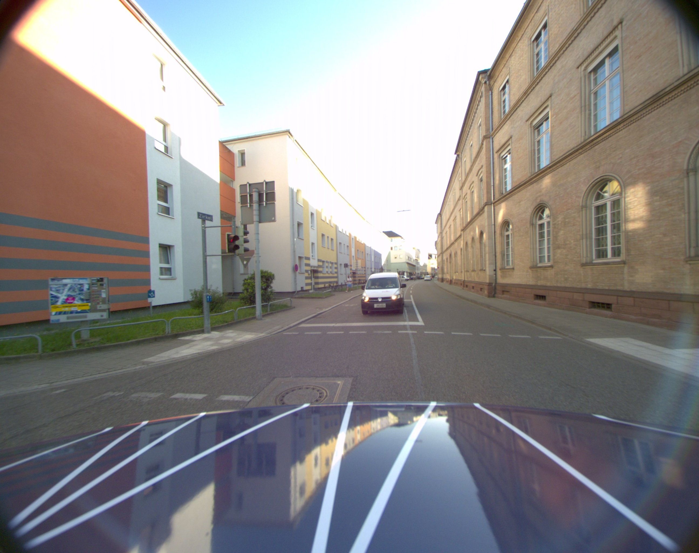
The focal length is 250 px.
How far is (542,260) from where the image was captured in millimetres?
11508

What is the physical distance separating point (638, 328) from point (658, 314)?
631 millimetres

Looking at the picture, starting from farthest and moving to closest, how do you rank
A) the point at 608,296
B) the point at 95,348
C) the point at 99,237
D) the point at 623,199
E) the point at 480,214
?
the point at 480,214, the point at 99,237, the point at 608,296, the point at 623,199, the point at 95,348

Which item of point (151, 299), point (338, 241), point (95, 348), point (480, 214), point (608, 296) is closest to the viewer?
point (95, 348)

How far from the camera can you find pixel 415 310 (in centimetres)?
1166

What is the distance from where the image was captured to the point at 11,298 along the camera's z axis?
20.7 ft

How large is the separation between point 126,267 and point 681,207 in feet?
54.7

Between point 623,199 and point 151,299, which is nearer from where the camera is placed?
point 623,199

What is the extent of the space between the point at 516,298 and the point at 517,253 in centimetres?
239

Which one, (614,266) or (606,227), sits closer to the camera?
(614,266)

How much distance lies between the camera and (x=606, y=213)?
8.38m

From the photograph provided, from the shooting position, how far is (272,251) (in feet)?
60.1

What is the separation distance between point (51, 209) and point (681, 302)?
663 inches

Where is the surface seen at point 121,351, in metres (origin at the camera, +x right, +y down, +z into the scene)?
(-5.58, 1.76, 5.97)

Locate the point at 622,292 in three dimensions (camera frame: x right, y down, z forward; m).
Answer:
(8.17, 0.40, 7.38)

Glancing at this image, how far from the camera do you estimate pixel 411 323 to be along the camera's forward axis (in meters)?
8.58

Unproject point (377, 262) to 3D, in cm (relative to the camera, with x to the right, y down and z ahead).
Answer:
(584, -364, 5480)

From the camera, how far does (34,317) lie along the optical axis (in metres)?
6.70

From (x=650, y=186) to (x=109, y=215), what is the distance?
16587 mm

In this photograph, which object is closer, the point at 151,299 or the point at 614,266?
the point at 614,266

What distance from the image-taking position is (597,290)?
8.21m

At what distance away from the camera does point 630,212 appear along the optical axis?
7.09m

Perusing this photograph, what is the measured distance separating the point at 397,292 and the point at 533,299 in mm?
6677
